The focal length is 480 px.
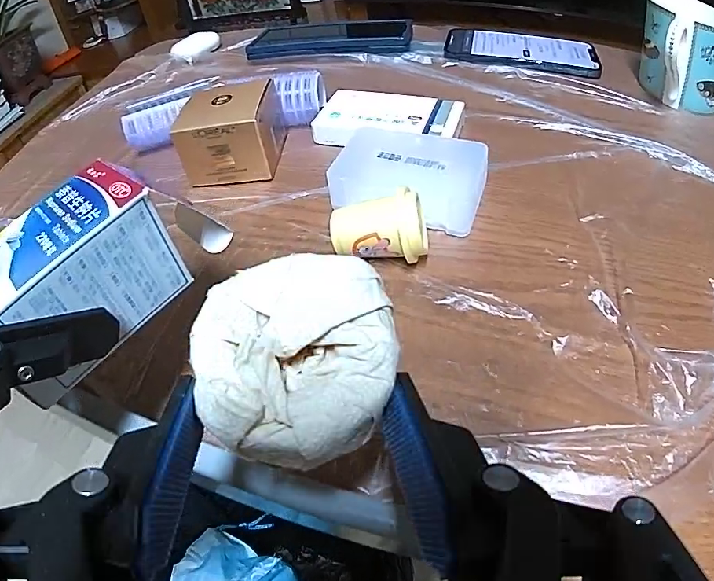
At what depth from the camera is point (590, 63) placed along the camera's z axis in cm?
35.4

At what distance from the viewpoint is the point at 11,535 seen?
2.31 inches

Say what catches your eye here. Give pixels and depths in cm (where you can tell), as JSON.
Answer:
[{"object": "clear plastic case", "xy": [410, 178]}, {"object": "mug", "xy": [689, 52]}, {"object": "yellow cup", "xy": [382, 229], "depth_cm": 22.0}, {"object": "plastic-covered wooden table", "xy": [593, 295], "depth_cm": 21.2}, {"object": "white flat box", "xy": [386, 118], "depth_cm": 30.0}]

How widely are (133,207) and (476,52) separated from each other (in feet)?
1.146

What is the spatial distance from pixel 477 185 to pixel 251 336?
0.544ft

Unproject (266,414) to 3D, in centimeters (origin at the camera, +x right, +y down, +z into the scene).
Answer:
(-2.0, 2.8, 10.4)

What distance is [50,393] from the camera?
14.2 cm

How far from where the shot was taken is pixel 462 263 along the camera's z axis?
0.772 ft

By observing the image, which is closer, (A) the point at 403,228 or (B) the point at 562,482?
(B) the point at 562,482

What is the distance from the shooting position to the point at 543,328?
0.673ft

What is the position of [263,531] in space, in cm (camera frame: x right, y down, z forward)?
(-8.2, 22.8, 41.0)

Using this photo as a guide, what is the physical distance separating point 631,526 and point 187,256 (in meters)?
0.247

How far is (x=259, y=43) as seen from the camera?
0.425 m

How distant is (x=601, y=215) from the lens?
0.808 feet

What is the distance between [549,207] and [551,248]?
3.2cm

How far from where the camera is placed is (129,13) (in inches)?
62.23

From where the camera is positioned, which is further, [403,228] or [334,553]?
[334,553]

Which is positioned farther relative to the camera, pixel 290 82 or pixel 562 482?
pixel 290 82
